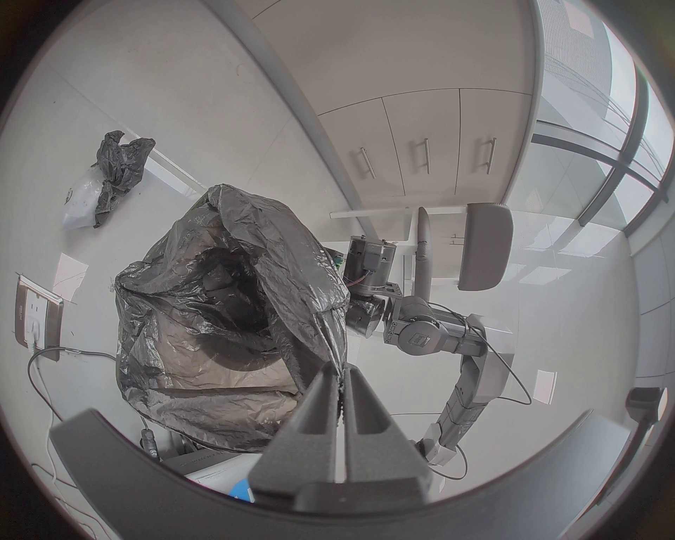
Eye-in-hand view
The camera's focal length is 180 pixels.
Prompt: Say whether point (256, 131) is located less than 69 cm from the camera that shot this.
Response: yes

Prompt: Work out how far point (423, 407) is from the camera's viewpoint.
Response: Looks like 98.8 cm.

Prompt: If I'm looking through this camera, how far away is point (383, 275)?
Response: 20.9 cm or so.

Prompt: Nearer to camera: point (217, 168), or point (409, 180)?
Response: The nearer one is point (217, 168).

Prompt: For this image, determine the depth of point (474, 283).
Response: About 68.5 cm from the camera.

